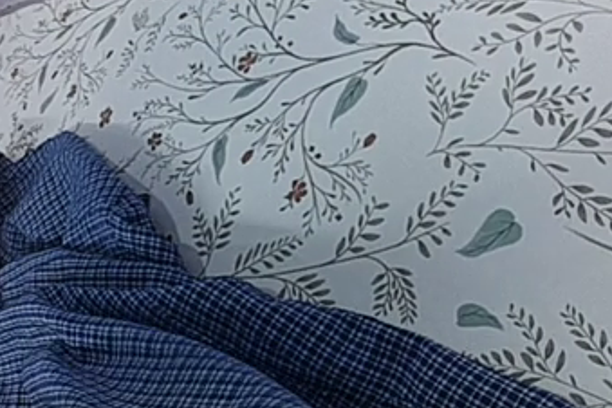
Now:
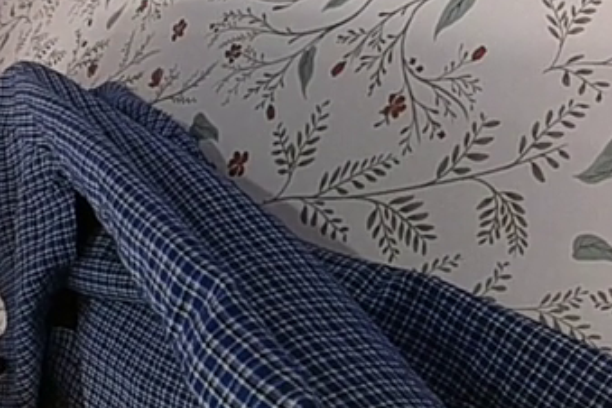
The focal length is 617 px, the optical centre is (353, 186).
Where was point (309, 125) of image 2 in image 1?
[224, 210]
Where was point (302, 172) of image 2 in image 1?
[219, 254]
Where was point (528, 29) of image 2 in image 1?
[413, 115]
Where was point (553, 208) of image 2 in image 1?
[438, 281]
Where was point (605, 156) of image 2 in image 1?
[483, 231]
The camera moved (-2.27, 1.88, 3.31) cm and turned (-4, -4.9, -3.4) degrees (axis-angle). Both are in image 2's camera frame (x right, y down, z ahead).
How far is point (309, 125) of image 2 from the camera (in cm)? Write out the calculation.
Same point in image 1: (224, 210)
Lens distortion: small
Corrected for the turn = (224, 210) rotated by (4, 4.9, 3.4) degrees = (278, 161)
Disparity in y = 161 - 125 = 36 px
Pixels from centre = 161 - 186 = -25 px
Depth = (focal length · move down - pixels from centre · move ahead) / disparity = (617 · 1.88 - (-25) · 3.31) / 36 = (1159.96 - (-82.75)) / 36 = 1242.71 / 36 = 34.5 cm
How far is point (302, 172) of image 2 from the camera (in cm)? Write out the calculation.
Same point in image 1: (219, 254)
Lens distortion: small
Corrected for the turn = (219, 254) rotated by (4, 4.9, 3.4) degrees = (271, 204)
Disparity in y = 204 - 172 = 32 px
Pixels from centre = 204 - 186 = 18 px
Depth = (focal length · move down - pixels from centre · move ahead) / disparity = (617 · 1.88 - 18 · 3.31) / 32 = (1159.96 - 59.58) / 32 = 1100.38 / 32 = 34.4 cm
